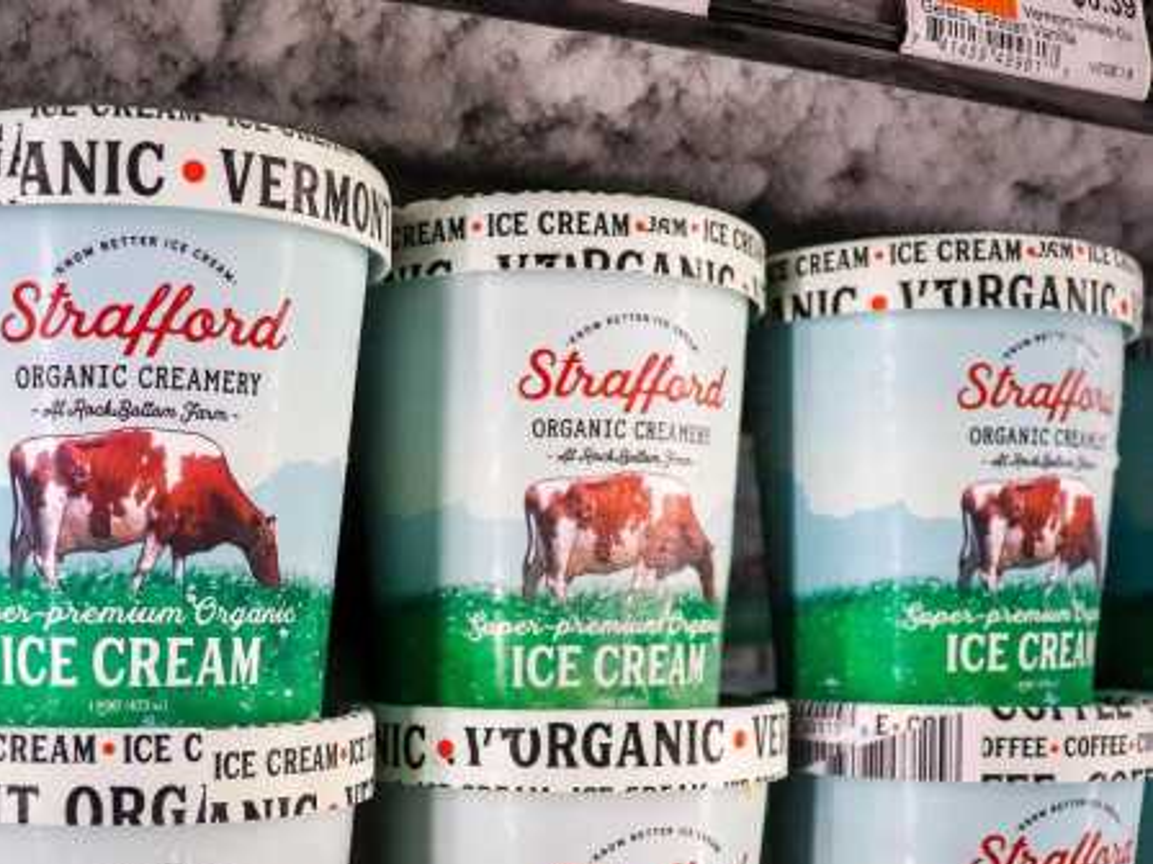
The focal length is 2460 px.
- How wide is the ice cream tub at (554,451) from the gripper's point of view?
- 112 millimetres
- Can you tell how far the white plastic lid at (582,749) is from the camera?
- 524 millimetres
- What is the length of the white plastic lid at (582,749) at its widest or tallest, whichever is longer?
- 87 millimetres
